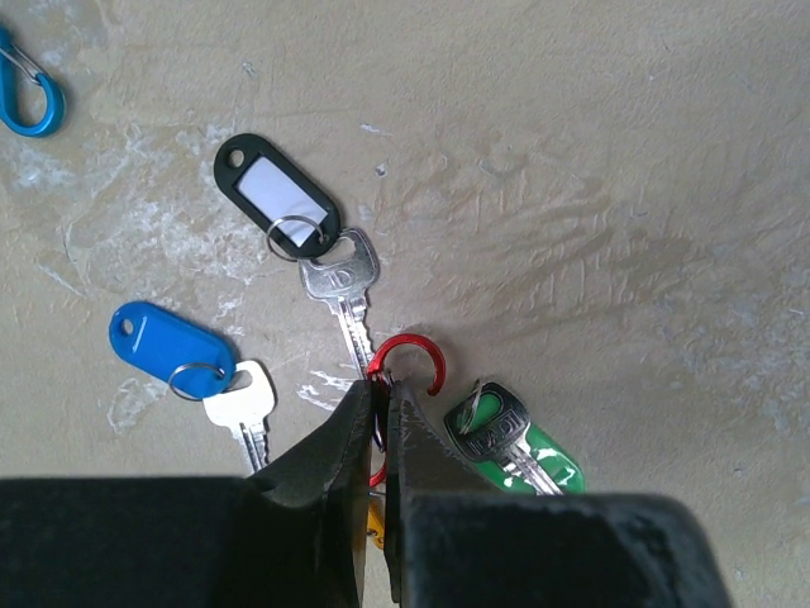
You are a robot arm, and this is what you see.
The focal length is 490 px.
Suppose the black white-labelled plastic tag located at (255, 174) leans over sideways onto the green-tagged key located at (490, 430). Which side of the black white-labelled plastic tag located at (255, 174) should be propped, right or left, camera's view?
right
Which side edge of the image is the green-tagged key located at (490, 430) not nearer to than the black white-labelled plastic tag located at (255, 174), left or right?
left
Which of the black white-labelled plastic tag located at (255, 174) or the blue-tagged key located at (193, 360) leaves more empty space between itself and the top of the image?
the blue-tagged key
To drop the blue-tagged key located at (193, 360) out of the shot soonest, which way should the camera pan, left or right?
right
